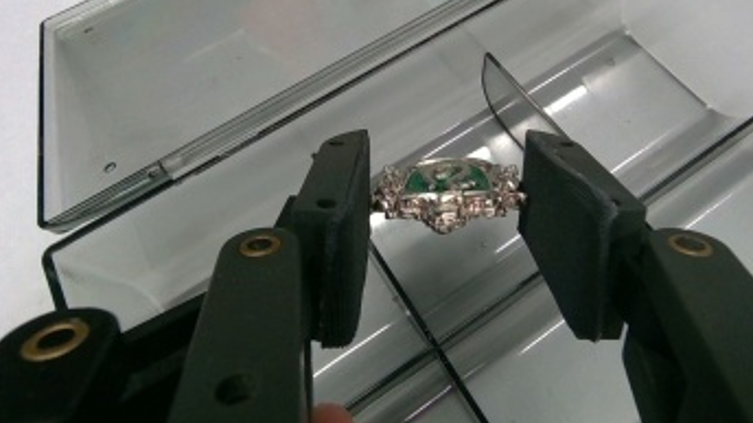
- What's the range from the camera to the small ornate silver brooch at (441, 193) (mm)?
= 93
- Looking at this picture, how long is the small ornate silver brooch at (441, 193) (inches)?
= 1.2
